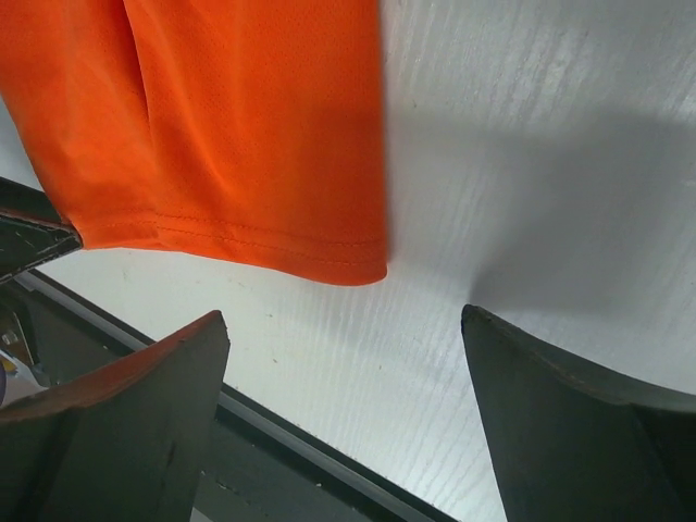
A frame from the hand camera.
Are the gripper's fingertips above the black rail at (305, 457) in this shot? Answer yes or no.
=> Yes.
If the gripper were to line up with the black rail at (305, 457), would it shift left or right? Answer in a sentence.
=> Measured against the claw, the black rail at (305, 457) lies left.
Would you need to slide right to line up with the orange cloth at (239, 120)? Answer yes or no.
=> No.
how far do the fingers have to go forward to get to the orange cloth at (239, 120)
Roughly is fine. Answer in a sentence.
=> Along the gripper's pointing direction, the orange cloth at (239, 120) lies ahead of the fingertips by 6 cm.
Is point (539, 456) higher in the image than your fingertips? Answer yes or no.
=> No.
